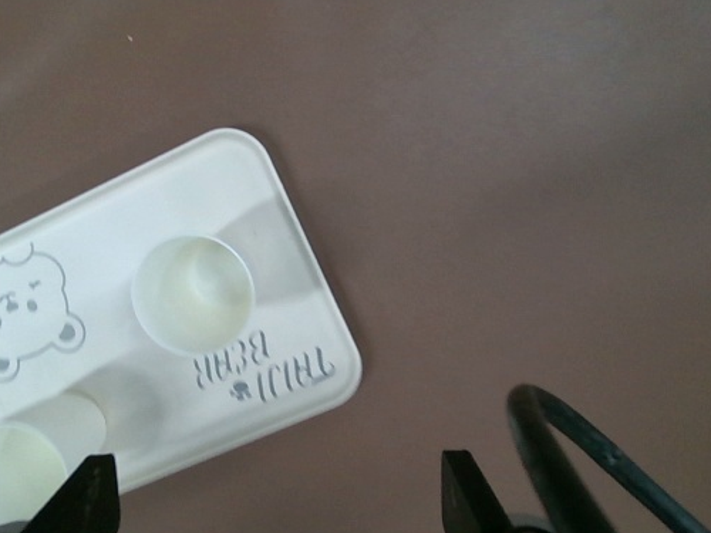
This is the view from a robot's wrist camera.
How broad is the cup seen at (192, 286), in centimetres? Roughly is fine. 10 cm
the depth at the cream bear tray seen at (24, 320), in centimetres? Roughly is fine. 43 cm
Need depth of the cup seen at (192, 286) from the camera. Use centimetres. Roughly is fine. 42 cm
